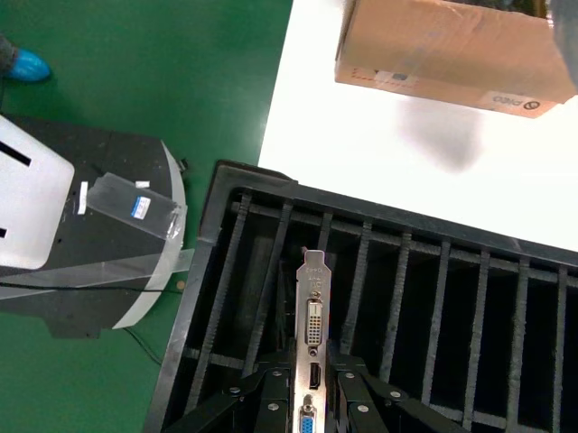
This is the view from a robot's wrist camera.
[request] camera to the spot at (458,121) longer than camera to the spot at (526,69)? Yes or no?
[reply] yes
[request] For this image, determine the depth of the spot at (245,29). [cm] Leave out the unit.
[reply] 126.8
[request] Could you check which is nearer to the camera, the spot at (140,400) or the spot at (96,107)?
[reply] spot at (140,400)
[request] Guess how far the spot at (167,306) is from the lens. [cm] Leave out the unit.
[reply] 106.8
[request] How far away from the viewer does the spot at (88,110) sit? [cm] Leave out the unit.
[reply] 116.5
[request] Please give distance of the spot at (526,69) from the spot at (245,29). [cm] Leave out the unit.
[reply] 107.8
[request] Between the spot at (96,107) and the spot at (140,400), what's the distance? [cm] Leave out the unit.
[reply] 93.5
